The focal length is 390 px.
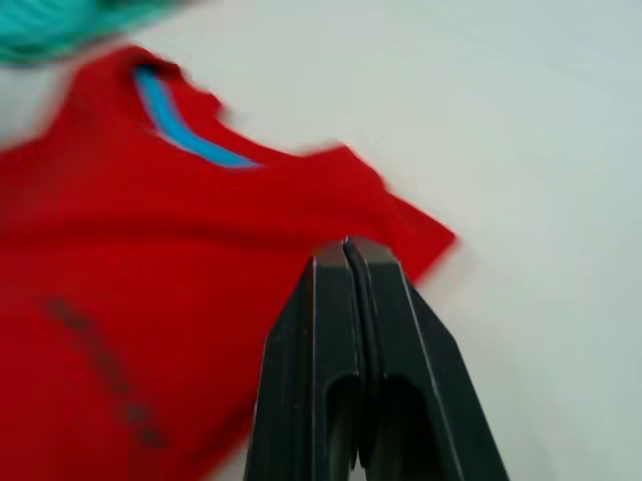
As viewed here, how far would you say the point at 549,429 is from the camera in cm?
9.9

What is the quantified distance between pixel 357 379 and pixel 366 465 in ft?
0.06

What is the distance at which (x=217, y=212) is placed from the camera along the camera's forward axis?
15.3cm

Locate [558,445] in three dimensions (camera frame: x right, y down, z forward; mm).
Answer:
(59, 52, 97)

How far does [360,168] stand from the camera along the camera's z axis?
153mm

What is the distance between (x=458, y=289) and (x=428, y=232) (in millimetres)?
22

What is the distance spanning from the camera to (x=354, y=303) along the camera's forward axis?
67 millimetres

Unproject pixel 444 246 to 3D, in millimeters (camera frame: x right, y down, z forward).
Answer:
(43, 3, 138)

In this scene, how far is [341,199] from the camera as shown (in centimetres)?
14.3

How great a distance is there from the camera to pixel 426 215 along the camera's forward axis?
144 mm

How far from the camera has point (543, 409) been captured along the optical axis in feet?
0.33

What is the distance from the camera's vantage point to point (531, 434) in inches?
3.89

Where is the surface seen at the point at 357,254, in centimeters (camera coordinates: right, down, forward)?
(0.7, 0.3, 7.7)

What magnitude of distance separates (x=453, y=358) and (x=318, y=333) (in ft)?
0.07

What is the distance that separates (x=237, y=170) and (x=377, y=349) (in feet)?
0.42

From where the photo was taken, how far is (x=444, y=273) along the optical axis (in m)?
0.14

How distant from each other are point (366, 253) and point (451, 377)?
29mm
